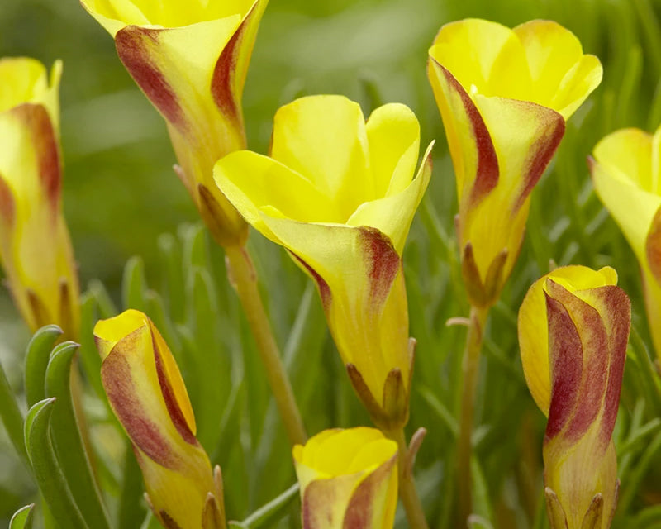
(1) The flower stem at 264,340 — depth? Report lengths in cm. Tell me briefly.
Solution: 16.9 centimeters.
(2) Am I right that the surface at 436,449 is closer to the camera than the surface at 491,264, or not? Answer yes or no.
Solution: No.
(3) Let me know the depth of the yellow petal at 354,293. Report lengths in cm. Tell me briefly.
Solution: Estimated at 15.0 centimeters.
